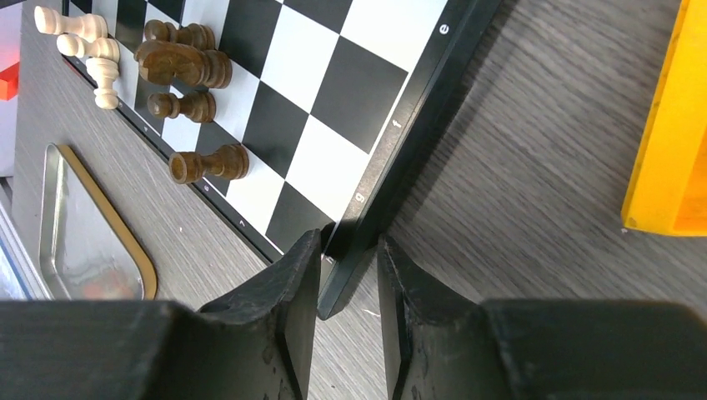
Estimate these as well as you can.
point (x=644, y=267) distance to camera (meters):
0.11
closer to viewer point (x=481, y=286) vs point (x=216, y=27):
point (x=481, y=286)
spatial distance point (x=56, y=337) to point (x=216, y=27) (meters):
0.17
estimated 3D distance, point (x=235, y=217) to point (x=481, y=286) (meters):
0.12
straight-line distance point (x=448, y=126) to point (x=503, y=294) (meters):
0.06
